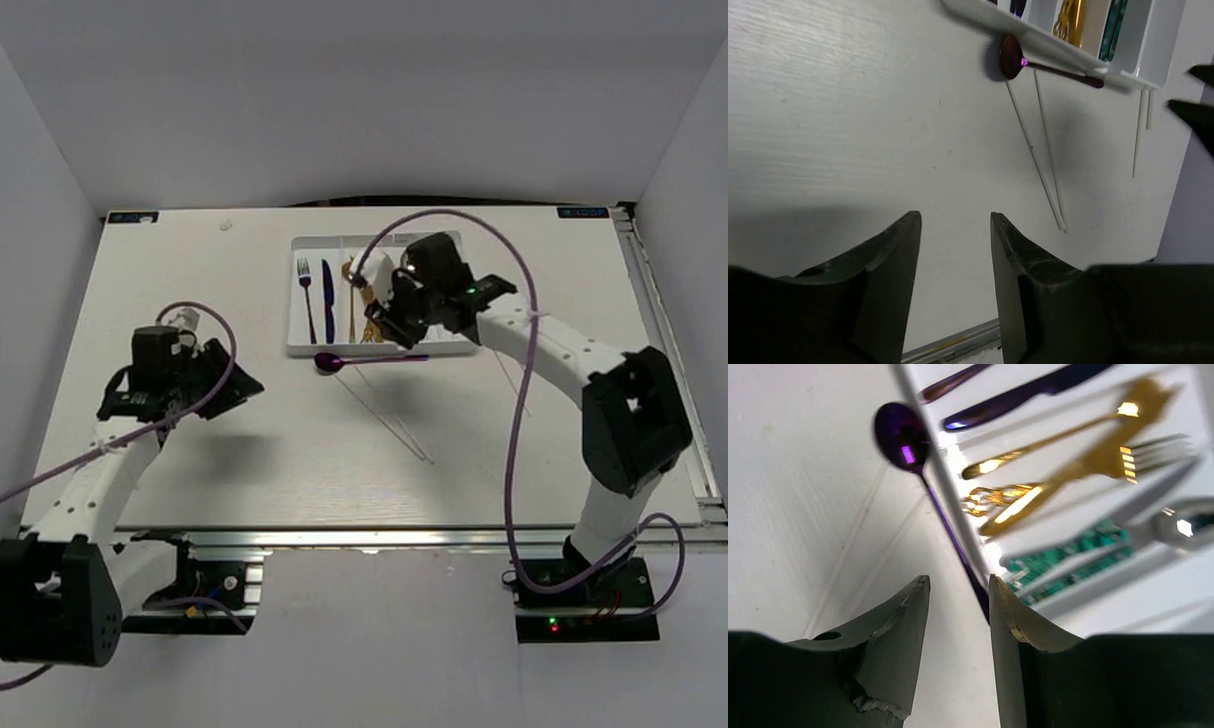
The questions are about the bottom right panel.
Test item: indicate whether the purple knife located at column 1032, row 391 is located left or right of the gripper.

From the hand's current position, the purple knife located at column 1032, row 391 is to the right.

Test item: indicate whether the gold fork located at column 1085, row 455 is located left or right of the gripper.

From the hand's current position, the gold fork located at column 1085, row 455 is to the right.

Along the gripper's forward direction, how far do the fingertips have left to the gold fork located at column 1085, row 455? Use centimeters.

Along the tool axis, the gold fork located at column 1085, row 455 sits beyond the tool tip by 15.6cm.

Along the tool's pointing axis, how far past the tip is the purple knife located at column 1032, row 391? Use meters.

Depth-wise, along the approach, the purple knife located at column 1032, row 391 lies in front of the fingers by 0.187m.

